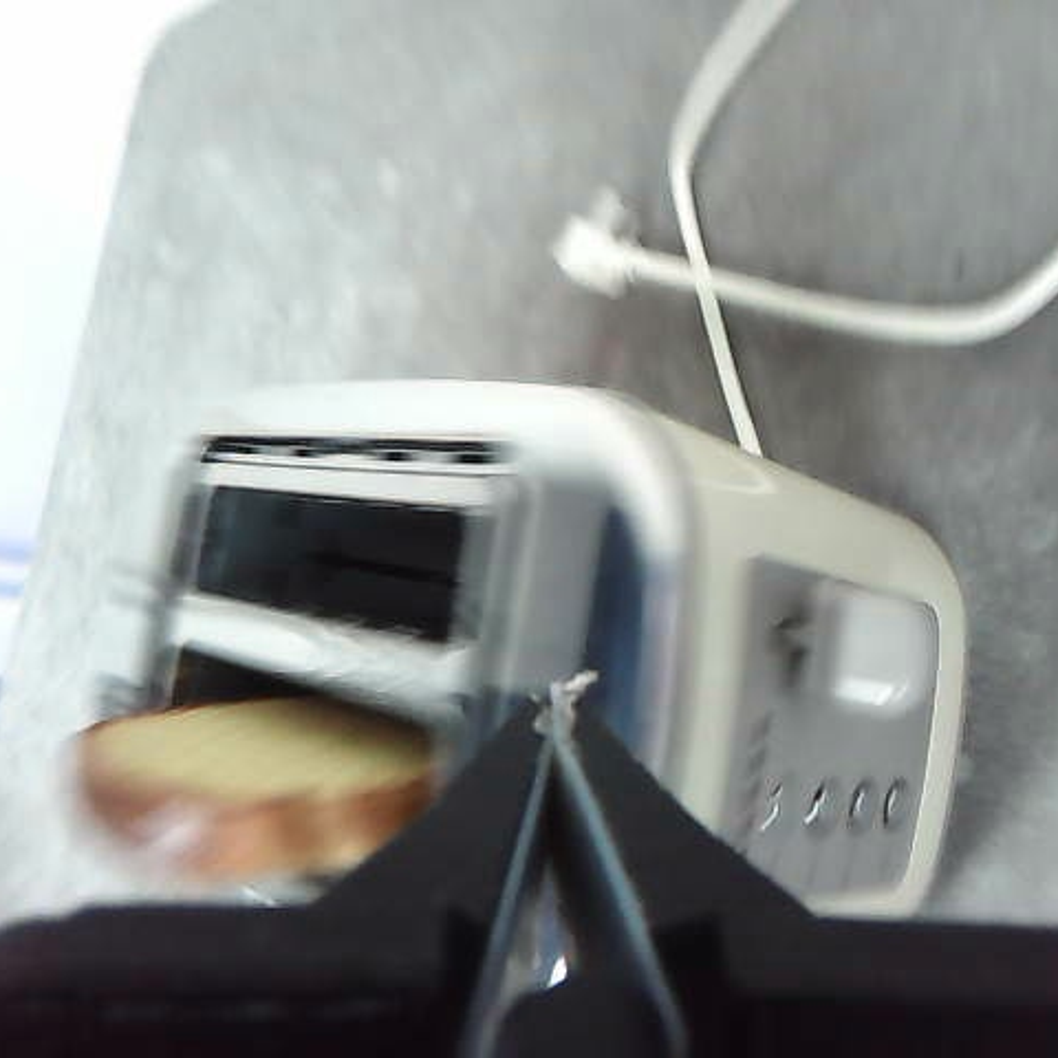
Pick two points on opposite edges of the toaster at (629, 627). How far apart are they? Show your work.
True size ≈ 27.5 cm
Edge pixels: (166, 499), (960, 720)
Apparent size = √((960 - 166)² + (720 - 499)²) = 824 px
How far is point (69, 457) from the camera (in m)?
0.883
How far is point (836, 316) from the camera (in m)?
0.395
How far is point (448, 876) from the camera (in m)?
0.084
